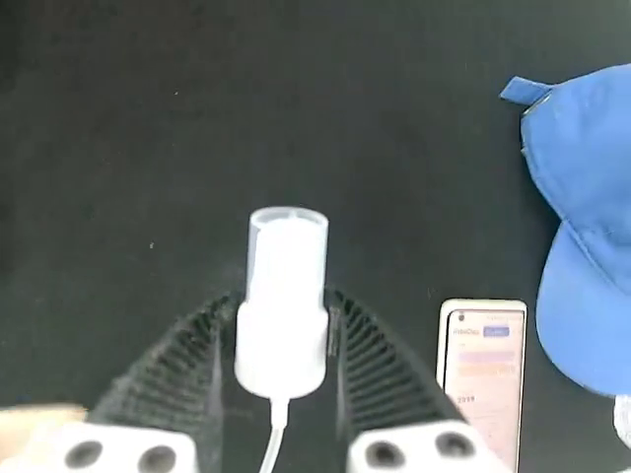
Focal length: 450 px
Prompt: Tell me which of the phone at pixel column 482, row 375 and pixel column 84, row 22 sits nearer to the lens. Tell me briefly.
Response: Pixel column 84, row 22 is nearer.

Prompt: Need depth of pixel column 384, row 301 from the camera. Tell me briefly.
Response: About 29.6 centimeters.

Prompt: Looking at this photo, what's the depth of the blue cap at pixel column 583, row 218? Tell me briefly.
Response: 33.5 centimeters or so.

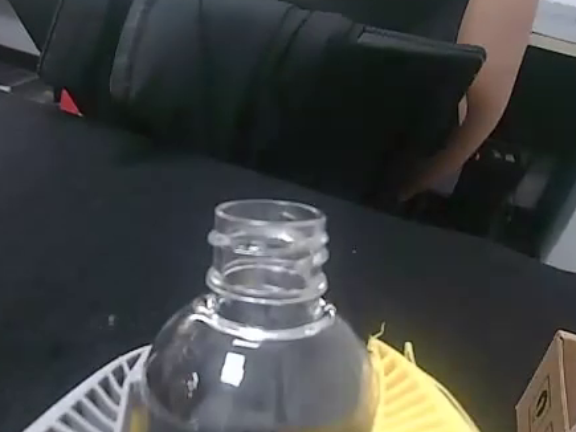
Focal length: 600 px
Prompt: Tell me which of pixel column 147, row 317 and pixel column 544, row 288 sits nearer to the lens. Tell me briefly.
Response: Pixel column 147, row 317 is nearer.

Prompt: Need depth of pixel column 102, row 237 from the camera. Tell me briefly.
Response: About 39.4 centimeters.

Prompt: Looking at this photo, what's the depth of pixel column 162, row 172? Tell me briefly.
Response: 48.7 centimeters or so.

